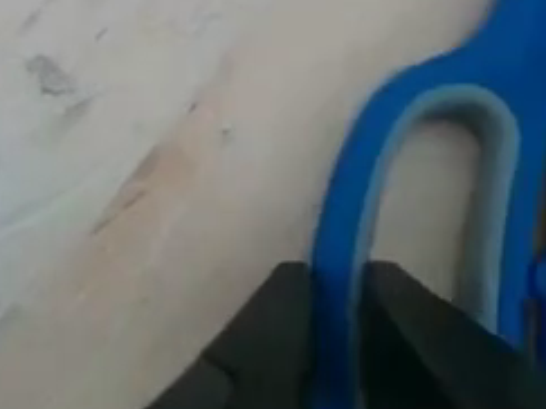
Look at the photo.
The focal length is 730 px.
Q1. The surface at 171,225 is how far from the camera, in inches?
A1. around 4.1 in

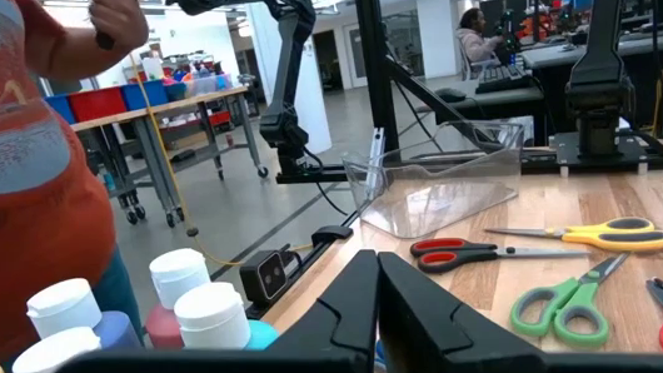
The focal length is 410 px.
Q2. The surface at 522,85 is how far from the camera, in inches?
A2. around 47.9 in

